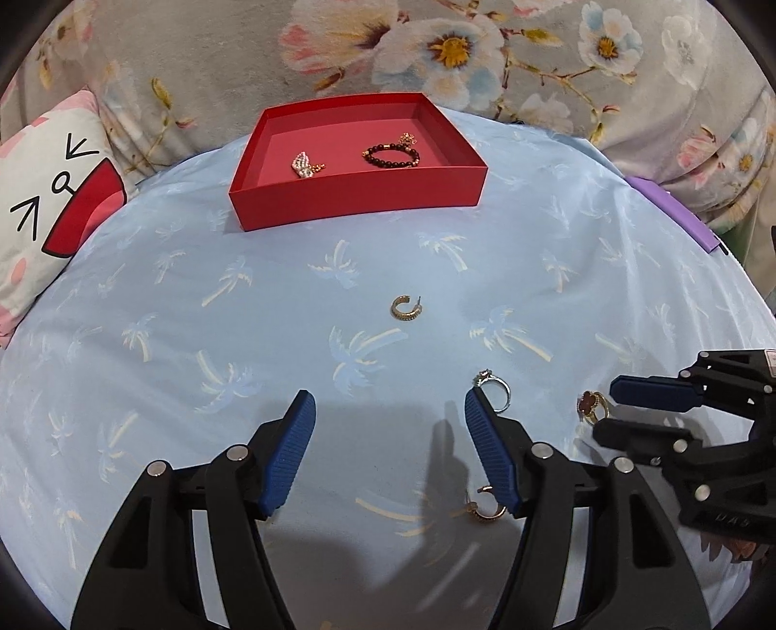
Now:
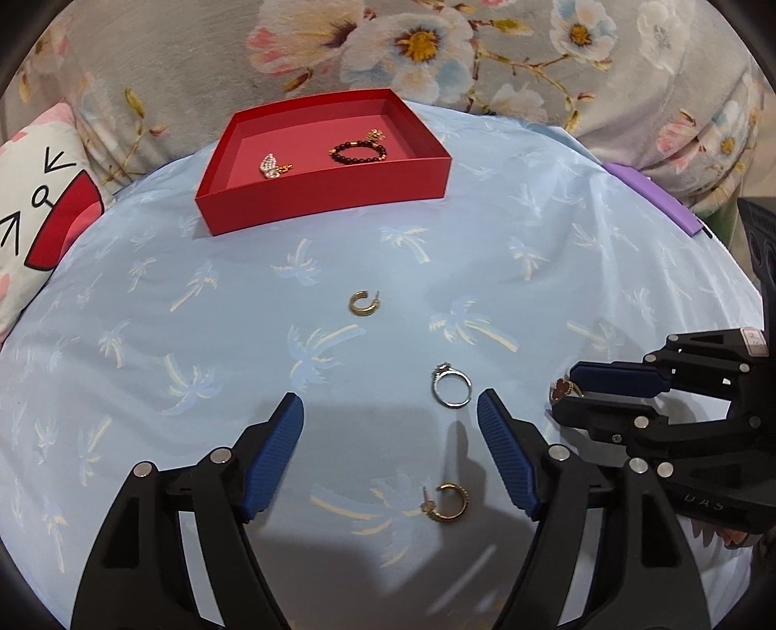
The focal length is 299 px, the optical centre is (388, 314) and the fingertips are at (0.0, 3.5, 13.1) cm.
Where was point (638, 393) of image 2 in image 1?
[672, 408]
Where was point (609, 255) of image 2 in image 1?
[633, 270]
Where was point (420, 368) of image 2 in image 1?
[462, 373]
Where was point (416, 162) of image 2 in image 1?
[451, 169]
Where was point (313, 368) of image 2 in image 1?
[357, 371]
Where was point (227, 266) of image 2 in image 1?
[261, 263]
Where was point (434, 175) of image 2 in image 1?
[469, 183]
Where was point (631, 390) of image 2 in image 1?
[667, 404]
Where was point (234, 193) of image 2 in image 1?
[267, 190]
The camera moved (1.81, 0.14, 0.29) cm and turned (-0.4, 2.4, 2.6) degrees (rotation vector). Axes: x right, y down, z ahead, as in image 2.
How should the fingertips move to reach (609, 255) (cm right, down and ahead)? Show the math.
In image 1: (633, 270)
Lens distortion: too large to triangulate
Depth: about 23.0 cm
Right of the camera: about 21.7 cm
Down from the camera: about -5.8 cm
Offset = (right, down, depth) - fingertips = (21.7, -5.8, 23.0) - (0.0, 3.5, 13.1) = (21.7, -9.3, 9.9) cm
Is that point where the fingertips would close? no
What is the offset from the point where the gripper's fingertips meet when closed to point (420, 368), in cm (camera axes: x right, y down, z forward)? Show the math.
In image 1: (462, 373)
Lens distortion: too large to triangulate
Depth: about 15.6 cm
Right of the camera = (x - centre x) * depth / focal length = (420 - 388) * 15.6 / 299 = 1.7 cm
Down from the camera = (y - centre y) * depth / focal length = (368 - 314) * 15.6 / 299 = 2.8 cm
Offset = (right, down, depth) - fingertips = (1.7, 2.8, 15.6) - (0.0, 3.5, 13.1) = (1.7, -0.7, 2.5) cm
Is that point where the fingertips would close? no
